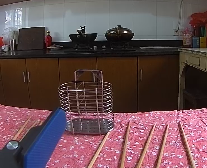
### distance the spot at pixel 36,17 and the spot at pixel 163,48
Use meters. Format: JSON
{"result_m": 1.68}

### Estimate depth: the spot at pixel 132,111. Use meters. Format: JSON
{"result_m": 1.67}

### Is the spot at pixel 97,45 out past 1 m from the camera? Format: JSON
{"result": true}

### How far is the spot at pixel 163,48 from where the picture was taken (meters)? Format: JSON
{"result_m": 1.72}

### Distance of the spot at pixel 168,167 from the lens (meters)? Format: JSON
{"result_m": 0.31}

